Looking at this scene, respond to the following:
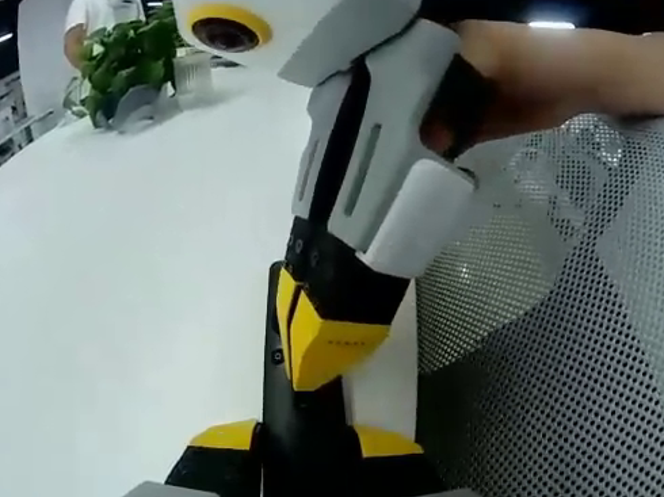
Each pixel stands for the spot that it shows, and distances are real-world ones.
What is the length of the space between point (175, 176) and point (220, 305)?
0.643 feet

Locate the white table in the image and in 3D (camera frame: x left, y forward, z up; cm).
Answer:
(90, 340), at (15.3, 12.6, -5.4)

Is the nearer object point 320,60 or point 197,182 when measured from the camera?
point 320,60

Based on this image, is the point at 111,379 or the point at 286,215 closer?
the point at 111,379

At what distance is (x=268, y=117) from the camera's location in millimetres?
462

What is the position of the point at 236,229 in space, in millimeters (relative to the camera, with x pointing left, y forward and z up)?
(76, 219, 16)

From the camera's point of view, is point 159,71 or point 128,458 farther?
point 159,71

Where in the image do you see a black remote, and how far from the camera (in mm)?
[306,488], 84 mm

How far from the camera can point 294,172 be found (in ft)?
0.98

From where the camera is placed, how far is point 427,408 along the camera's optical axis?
13.5 cm

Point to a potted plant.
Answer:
(130, 62)

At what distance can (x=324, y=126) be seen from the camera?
107 mm

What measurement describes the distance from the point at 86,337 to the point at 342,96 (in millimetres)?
197

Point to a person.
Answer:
(103, 8)

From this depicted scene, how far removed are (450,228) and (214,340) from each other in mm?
136

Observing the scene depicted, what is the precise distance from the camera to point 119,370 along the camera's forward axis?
0.386ft

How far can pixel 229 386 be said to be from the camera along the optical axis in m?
0.13

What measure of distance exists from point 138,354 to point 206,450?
0.10 meters

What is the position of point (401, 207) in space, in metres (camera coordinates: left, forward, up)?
(-0.016, 0.063, 0.009)

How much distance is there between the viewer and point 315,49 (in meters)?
0.08

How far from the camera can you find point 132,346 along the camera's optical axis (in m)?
0.13
